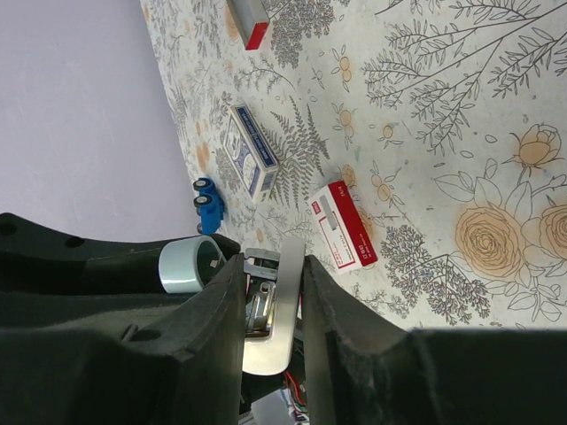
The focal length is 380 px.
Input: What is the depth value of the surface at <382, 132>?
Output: 248 millimetres
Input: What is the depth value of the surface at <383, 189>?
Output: 263 millimetres
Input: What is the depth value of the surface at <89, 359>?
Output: 32 millimetres
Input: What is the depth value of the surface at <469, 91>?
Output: 188 millimetres
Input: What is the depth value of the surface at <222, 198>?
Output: 591 millimetres
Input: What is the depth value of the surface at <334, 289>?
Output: 105 millimetres
